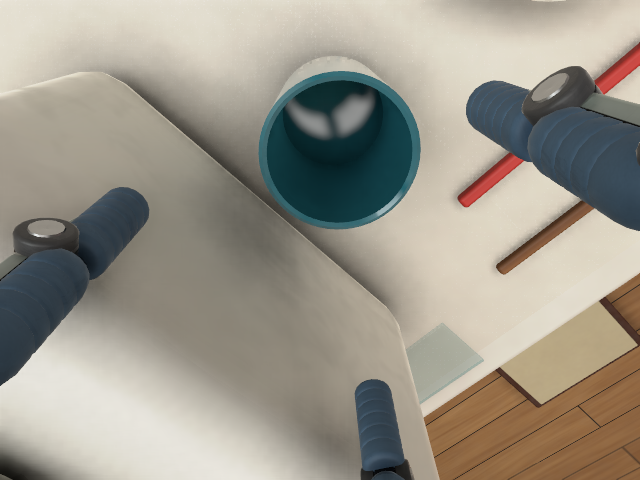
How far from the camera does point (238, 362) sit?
0.183 meters

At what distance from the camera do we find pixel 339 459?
0.627 ft

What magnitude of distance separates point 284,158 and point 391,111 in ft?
0.228

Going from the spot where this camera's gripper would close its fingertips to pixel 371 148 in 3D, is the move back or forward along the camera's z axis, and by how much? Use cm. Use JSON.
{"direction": "forward", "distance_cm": 14.8}

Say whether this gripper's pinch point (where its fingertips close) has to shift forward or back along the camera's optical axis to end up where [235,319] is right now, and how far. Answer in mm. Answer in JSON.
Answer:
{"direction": "forward", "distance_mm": 34}

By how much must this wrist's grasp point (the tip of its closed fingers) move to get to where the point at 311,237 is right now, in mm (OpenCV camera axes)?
(-10, -6, 190)

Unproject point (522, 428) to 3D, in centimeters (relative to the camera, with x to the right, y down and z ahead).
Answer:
(66.2, 61.6, 148.8)

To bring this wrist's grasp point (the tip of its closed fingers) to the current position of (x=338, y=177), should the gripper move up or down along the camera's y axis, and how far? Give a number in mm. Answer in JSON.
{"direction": "up", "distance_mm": 45}

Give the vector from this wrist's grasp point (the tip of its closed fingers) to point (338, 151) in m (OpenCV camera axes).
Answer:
(0.010, -0.066, 0.153)

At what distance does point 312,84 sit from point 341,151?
11.3 cm

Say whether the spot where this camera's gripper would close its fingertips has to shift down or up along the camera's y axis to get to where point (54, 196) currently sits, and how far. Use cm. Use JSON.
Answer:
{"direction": "up", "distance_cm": 2.0}

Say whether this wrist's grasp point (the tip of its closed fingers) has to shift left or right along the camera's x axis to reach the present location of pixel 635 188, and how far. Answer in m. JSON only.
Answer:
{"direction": "right", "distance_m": 0.046}

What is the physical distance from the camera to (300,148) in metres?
0.319

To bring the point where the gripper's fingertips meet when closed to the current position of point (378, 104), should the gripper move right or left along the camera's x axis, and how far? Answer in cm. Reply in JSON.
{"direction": "right", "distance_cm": 3.6}

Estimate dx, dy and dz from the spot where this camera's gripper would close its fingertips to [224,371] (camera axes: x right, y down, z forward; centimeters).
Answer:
(-4.0, 4.7, 0.7)

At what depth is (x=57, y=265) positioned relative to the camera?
10.9 centimetres

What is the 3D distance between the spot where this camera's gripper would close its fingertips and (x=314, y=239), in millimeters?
191

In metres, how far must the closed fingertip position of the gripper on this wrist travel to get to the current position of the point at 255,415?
0.069

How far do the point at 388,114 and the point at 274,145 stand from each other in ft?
0.258

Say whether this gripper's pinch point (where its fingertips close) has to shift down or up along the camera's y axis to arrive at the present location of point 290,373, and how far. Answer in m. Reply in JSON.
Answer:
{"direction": "down", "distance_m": 0.056}
